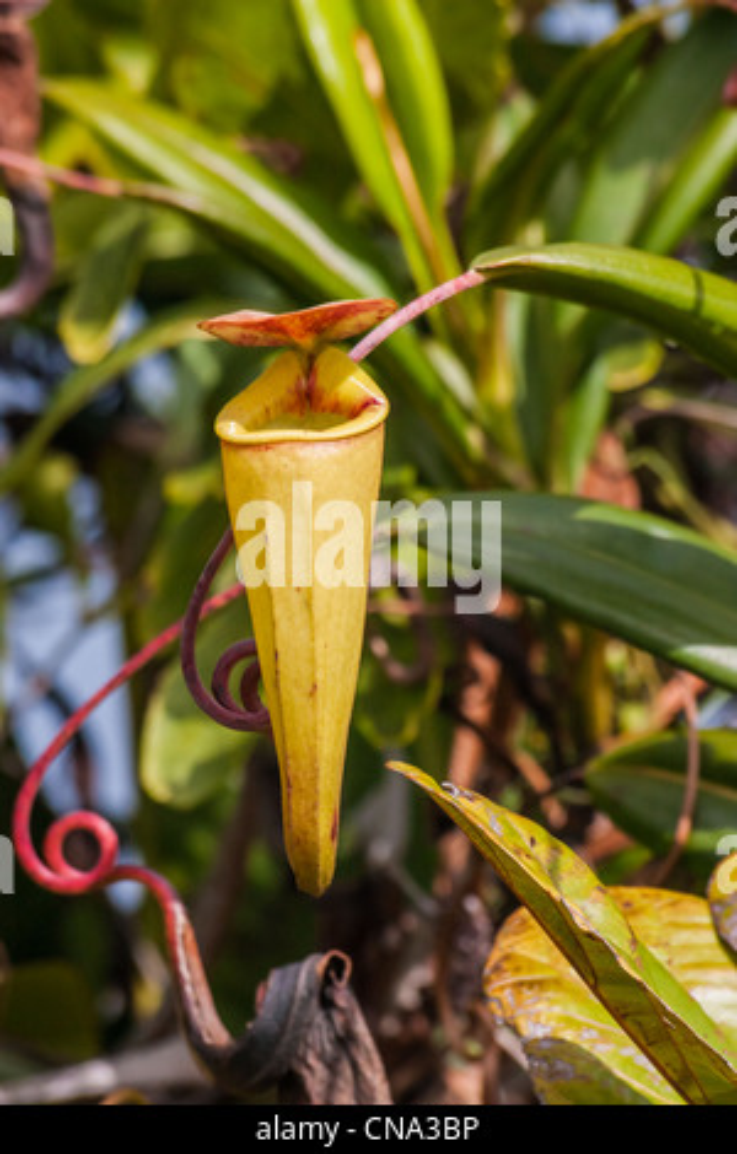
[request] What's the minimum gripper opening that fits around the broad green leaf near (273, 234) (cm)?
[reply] 2.9 cm
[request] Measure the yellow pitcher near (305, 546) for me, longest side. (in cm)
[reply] 13.0 cm
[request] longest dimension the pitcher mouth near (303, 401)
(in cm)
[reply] 3.9 cm
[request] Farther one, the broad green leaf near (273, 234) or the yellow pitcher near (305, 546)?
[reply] the broad green leaf
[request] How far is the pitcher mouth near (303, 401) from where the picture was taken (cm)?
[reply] 47.6 cm
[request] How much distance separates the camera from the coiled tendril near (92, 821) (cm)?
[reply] 53.1 cm
